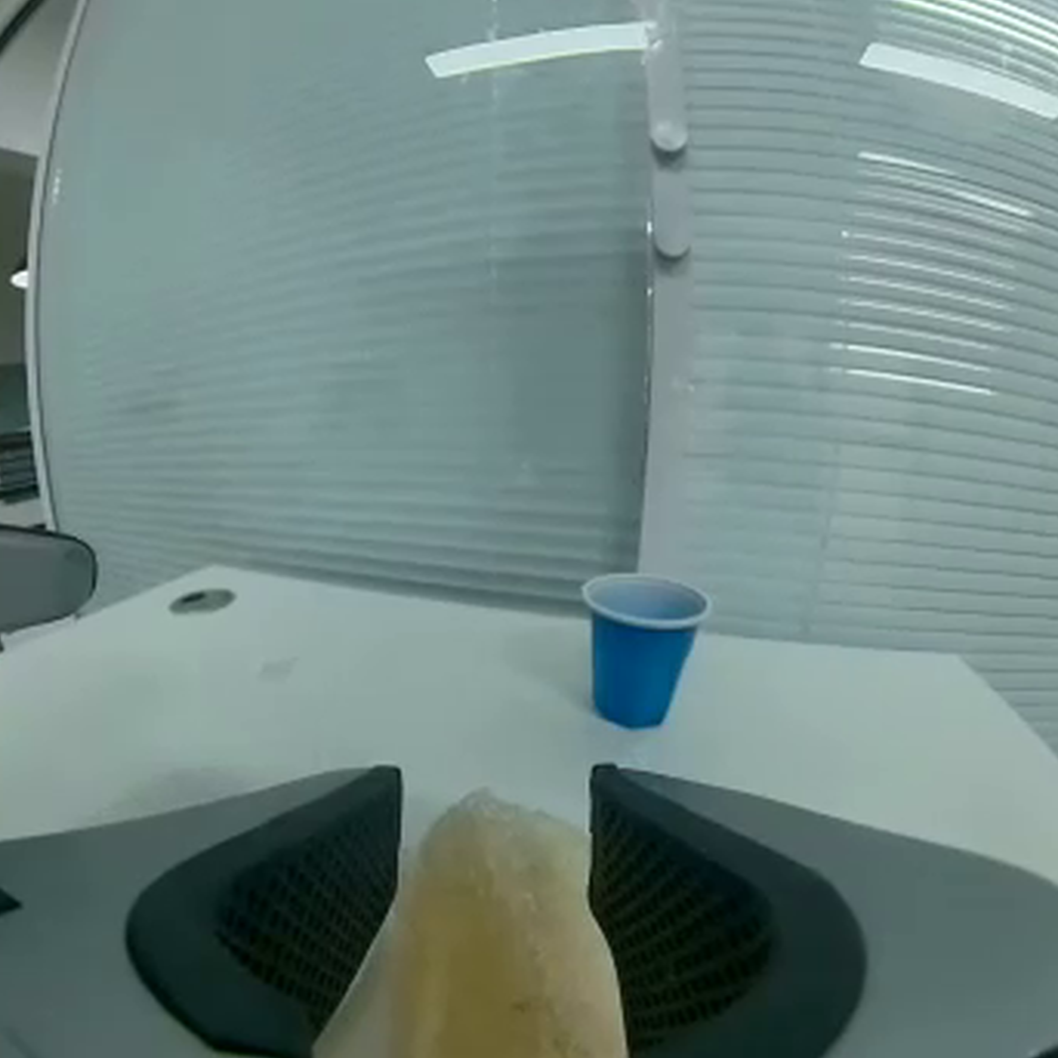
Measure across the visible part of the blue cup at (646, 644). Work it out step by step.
Real size ≈ 9.0 cm
Opposite edges: (646, 575), (646, 726)
Size in the image = 726 − 575 = 151 px
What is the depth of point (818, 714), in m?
0.251
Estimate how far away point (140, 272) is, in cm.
52.8
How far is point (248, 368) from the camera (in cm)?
51.0
